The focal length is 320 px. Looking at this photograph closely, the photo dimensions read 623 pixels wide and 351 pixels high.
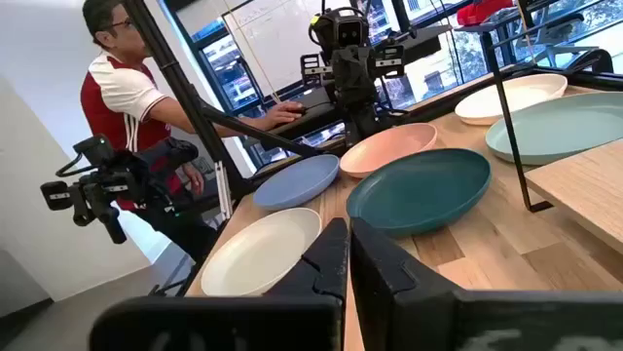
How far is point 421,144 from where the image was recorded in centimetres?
62.8

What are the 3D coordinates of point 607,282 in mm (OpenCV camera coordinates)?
(225, 83, 245)

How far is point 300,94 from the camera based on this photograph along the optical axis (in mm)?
3427

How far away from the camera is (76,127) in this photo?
8.400 ft

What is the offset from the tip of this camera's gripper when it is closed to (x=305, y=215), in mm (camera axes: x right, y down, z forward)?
(-32, 48, 420)

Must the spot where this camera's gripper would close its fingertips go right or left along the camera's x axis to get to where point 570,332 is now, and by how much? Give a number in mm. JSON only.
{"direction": "right", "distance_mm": 18}

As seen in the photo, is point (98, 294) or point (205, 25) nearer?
point (98, 294)

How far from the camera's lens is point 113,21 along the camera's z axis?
95.3cm

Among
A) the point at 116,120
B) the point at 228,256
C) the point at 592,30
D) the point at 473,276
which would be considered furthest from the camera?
the point at 592,30

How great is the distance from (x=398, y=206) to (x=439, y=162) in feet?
0.33

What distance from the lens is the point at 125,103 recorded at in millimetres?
989

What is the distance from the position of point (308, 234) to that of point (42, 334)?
10.053 ft

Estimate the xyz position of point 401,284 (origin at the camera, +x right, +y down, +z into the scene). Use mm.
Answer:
(16, 21, 62)

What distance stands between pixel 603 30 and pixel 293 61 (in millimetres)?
2934

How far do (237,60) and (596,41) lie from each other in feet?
11.70

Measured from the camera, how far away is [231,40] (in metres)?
3.43

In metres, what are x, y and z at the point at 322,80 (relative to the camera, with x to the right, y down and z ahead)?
(0.008, -0.176, 0.583)

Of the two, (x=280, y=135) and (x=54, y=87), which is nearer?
(x=280, y=135)

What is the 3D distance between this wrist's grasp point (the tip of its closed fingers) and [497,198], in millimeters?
349

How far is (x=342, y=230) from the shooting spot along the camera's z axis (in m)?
0.09

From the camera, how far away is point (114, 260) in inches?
109.94

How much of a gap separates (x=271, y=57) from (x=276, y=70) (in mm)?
146

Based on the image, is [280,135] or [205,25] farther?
[205,25]

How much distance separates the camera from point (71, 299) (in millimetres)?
2790

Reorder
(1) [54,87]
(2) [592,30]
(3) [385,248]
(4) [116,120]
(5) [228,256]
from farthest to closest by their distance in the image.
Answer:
(2) [592,30]
(1) [54,87]
(4) [116,120]
(5) [228,256]
(3) [385,248]

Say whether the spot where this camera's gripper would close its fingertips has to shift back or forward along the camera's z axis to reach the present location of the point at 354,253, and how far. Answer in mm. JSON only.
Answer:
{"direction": "back", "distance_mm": 22}

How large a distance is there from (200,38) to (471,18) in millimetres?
2712
